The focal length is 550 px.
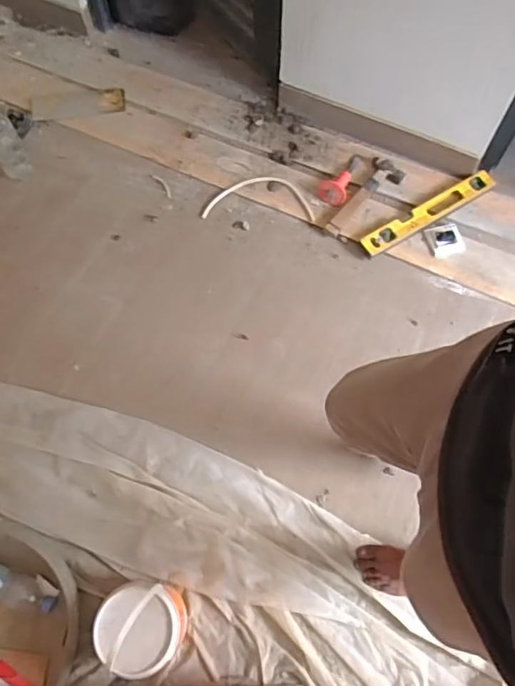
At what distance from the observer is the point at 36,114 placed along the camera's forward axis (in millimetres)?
1659

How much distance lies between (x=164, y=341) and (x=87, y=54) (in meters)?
1.030

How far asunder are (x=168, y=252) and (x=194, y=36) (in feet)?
2.710

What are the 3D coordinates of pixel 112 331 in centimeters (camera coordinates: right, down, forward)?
(-37.3, -3.0, 141.3)

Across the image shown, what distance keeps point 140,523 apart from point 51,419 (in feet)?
1.084

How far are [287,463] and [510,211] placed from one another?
3.107 ft

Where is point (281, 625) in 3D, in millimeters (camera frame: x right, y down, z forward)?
(50, 589, 1147)

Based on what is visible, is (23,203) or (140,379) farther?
(23,203)

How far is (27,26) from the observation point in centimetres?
178.8

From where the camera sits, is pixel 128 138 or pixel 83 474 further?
pixel 128 138

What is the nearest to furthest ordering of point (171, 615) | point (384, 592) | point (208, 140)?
point (171, 615), point (384, 592), point (208, 140)

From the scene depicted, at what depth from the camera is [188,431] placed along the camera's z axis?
130.3cm

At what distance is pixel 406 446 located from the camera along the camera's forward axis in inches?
24.78

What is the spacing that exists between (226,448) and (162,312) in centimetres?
39.4

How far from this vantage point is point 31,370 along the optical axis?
1359 mm

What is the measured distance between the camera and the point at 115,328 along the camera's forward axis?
55.79 inches

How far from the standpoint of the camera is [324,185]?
152.0 cm

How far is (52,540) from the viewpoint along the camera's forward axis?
3.908 ft

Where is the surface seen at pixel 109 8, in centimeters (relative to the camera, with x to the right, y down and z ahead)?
(-46.5, -105.3, 172.8)

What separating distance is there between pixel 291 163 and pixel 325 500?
958mm

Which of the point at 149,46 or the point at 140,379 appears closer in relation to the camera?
the point at 140,379

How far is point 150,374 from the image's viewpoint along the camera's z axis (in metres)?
1.359

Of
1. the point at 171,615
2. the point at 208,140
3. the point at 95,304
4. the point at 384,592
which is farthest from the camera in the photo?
the point at 208,140
